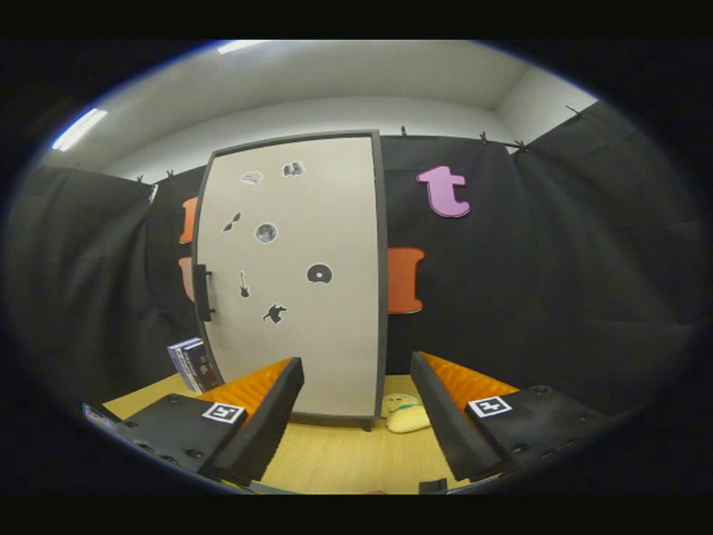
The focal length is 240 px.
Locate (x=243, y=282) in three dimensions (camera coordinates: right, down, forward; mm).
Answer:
(-193, 28, 386)

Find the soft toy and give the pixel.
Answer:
(405, 413)

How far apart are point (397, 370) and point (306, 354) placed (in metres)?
0.587

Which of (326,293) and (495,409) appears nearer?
(495,409)

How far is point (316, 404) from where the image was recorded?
397 mm

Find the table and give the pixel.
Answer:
(333, 461)

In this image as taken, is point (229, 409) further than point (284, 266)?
No

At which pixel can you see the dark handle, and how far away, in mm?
(203,292), 372 mm

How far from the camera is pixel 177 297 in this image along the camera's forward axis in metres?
0.905

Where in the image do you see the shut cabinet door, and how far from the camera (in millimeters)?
(296, 275), 382 millimeters

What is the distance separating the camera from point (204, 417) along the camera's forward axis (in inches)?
2.35

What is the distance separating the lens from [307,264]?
381 mm

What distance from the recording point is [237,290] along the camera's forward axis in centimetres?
38.6

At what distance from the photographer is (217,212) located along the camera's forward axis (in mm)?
386

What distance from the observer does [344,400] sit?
15.43 inches

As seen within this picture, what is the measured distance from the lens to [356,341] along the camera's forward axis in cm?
37.8

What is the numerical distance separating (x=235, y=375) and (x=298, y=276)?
0.889ft

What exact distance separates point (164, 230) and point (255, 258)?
971mm

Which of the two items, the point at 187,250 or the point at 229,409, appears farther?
the point at 187,250

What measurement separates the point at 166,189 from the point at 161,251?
15.79 inches

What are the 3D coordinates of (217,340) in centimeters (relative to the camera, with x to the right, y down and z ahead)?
(-26.7, 15.8, 39.2)
